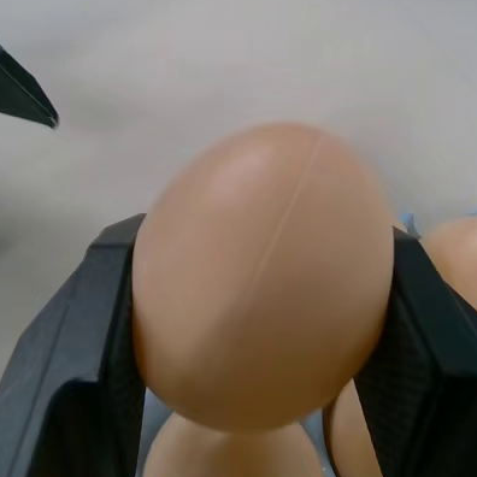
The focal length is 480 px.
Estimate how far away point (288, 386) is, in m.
0.062
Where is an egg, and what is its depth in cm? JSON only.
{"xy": [263, 254], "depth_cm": 6.0}
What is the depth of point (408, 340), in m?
0.062
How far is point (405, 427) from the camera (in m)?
0.064
